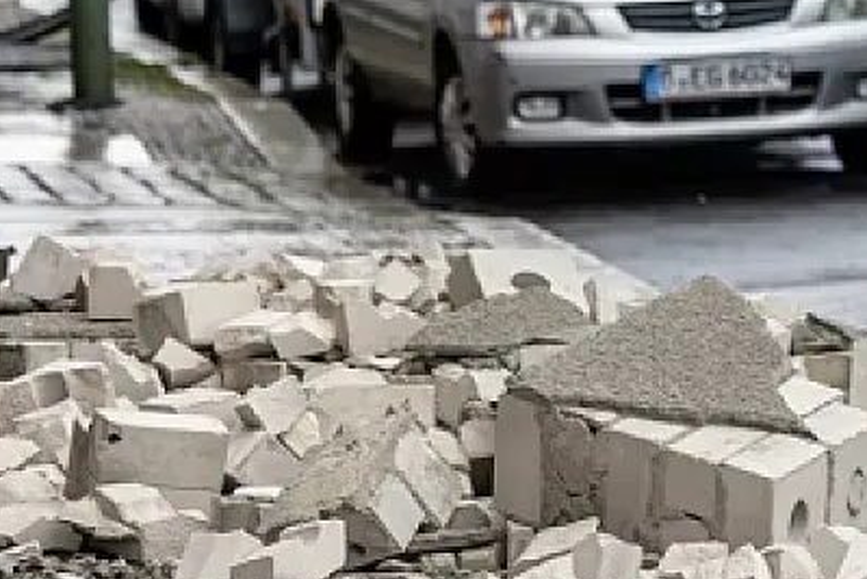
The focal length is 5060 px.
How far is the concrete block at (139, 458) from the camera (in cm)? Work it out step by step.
Edges: (70, 452), (228, 452)
True size: about 28.9 cm
Apparent size = 228 - 70 = 158 px
Depth = focal length * true size / apparent size = 5060 * 28.9 / 158 = 925.5 cm
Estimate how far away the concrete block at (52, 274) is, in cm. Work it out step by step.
Edges: (11, 272), (83, 272)
True size: about 16.5 cm
Apparent size = 83 - 11 = 72 px
Depth = focal length * true size / apparent size = 5060 * 16.5 / 72 = 1159.6 cm
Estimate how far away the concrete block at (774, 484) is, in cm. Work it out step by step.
Edges: (774, 435), (774, 544)
True size: about 18.3 cm
Apparent size = 544 - 435 = 109 px
Depth = focal length * true size / apparent size = 5060 * 18.3 / 109 = 849.5 cm
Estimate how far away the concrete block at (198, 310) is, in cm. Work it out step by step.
Edges: (134, 314), (261, 303)
True size: about 27.6 cm
Apparent size = sqrt((261 - 134)^2 + (314 - 303)^2) = 127 px
Depth = focal length * true size / apparent size = 5060 * 27.6 / 127 = 1099.7 cm
